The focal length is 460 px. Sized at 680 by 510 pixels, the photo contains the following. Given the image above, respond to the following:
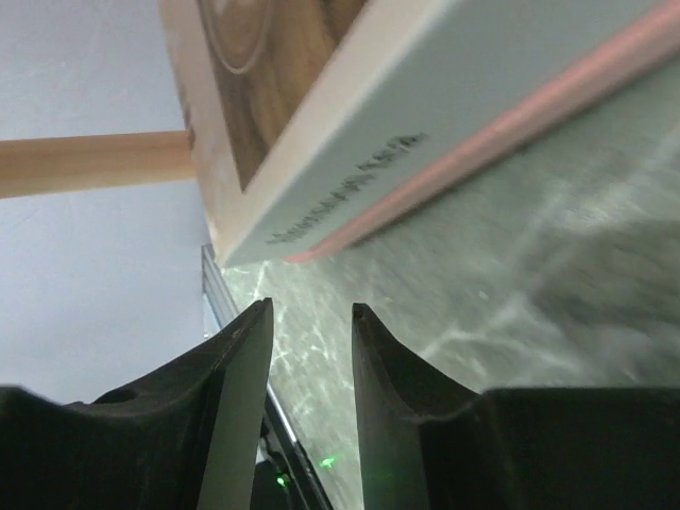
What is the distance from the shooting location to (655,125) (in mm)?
106

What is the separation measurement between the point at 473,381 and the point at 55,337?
22.06 inches

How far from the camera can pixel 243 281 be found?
44.0 centimetres

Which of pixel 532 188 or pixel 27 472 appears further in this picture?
pixel 532 188

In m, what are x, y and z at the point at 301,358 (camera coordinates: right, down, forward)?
(-0.029, 0.076, 0.337)

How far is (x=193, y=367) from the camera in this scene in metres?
0.09

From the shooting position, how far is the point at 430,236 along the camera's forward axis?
7.24 inches

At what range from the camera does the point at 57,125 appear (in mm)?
414

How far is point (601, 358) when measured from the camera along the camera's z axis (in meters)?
0.13

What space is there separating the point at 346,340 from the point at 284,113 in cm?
17.7

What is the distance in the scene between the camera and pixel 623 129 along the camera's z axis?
11.3 cm

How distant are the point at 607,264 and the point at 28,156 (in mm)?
262

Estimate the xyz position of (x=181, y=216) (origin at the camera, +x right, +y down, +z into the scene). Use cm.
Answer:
(-18.4, -4.5, 52.7)

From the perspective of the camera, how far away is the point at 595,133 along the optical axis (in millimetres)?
119

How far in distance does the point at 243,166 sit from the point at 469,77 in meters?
0.08

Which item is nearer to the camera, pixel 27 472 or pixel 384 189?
pixel 27 472

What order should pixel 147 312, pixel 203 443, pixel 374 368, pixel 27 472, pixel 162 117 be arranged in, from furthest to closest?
pixel 147 312
pixel 162 117
pixel 374 368
pixel 203 443
pixel 27 472

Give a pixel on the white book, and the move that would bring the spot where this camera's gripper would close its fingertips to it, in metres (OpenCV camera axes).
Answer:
(346,138), offset (0.011, -0.043, -0.050)
